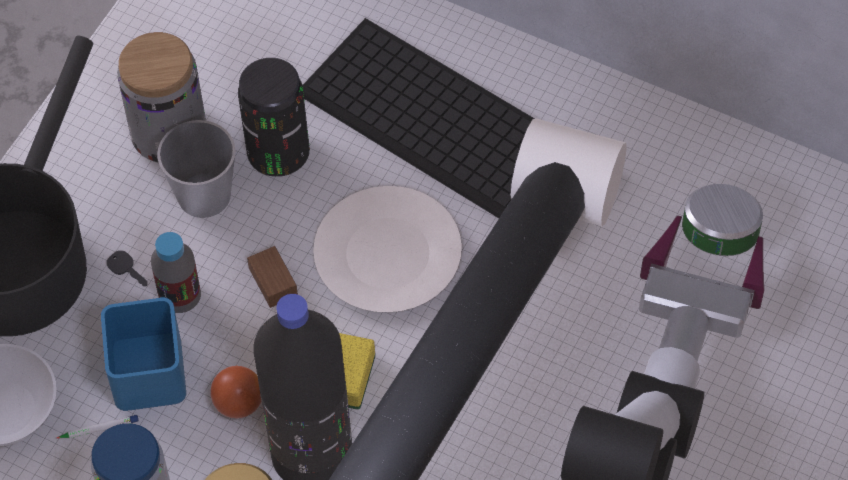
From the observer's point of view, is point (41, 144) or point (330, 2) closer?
point (41, 144)

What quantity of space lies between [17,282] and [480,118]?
22.06 inches

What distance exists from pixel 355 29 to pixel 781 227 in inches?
21.90

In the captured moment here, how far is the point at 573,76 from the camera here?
2942 millimetres

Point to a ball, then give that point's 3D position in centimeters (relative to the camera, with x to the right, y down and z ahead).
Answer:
(236, 392), at (-20.0, 16.2, 267.1)

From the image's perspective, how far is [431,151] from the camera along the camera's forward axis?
113.17 inches

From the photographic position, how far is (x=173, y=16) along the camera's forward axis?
3.002m

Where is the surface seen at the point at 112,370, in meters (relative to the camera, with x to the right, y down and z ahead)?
(-0.337, 0.141, 2.710)

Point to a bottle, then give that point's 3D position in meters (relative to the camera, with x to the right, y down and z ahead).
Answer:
(175, 272), at (-0.269, 0.035, 2.719)

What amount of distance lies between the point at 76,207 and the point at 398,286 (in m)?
0.385

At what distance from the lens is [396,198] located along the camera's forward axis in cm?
284.4

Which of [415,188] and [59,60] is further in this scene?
[59,60]

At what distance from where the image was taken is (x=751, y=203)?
8.952 ft

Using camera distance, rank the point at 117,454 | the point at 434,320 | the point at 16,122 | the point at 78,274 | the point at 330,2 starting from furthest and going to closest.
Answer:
the point at 16,122 → the point at 330,2 → the point at 78,274 → the point at 117,454 → the point at 434,320

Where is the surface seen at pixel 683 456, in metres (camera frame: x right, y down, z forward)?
(0.260, 0.217, 2.513)

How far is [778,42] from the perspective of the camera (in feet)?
9.022

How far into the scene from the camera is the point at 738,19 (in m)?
2.752

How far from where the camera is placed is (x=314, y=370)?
2466mm

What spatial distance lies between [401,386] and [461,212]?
671 mm
